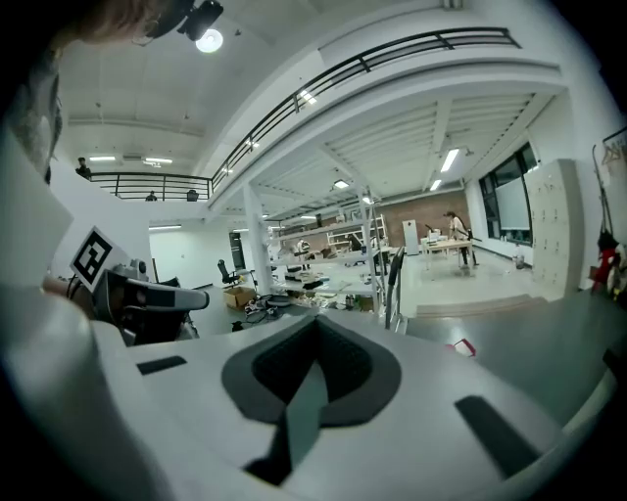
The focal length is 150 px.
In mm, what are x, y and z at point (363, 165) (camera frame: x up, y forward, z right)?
(1880, 3158, 1131)

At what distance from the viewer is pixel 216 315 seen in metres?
2.210

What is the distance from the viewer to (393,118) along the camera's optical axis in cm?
164.3

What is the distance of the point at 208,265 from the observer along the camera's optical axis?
4811mm

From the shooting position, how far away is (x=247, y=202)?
268.1 cm

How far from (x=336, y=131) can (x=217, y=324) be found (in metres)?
3.245

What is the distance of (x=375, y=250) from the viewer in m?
1.947

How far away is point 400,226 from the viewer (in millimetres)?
5492

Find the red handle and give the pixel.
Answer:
(460, 345)

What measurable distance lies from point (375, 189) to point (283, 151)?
3990mm

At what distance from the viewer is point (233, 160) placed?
10.751 feet

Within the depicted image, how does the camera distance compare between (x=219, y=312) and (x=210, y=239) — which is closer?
(x=219, y=312)

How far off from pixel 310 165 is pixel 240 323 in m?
3.124

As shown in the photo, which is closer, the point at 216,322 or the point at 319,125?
the point at 319,125

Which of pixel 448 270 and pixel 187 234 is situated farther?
pixel 187 234

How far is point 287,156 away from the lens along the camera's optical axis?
2.027 m

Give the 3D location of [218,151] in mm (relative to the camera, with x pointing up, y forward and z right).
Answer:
(3326, 4135, -3428)

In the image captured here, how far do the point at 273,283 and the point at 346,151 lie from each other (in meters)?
2.920
